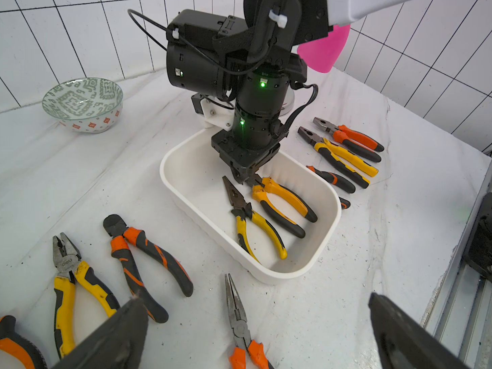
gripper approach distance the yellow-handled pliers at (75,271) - 0.125 meters.
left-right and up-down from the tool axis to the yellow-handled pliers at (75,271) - Left 0.204 meters, then down 0.121 meters.
